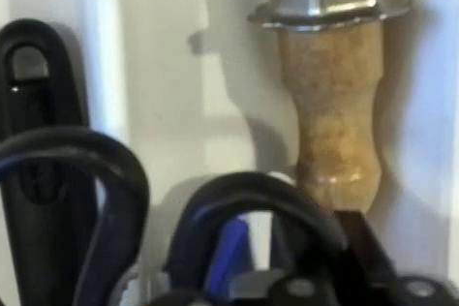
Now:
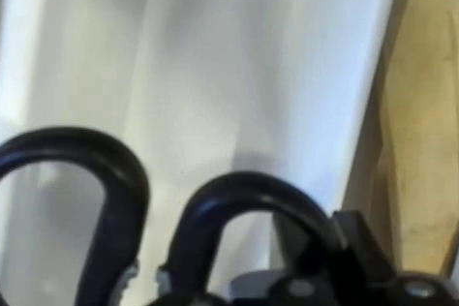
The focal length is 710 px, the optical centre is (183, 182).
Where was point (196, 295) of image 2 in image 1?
on the gripper
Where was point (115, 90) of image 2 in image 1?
out of view
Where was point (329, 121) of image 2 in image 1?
out of view
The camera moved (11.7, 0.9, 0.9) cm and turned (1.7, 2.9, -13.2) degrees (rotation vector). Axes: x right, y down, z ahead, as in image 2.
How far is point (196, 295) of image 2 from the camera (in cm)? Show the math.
Match in image 1: it moves with the camera, so can't triangulate
Estimated depth ≈ 12.1 cm
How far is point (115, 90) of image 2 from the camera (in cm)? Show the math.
Match in image 1: out of view, so can't triangulate
Estimated depth ≈ 23.0 cm
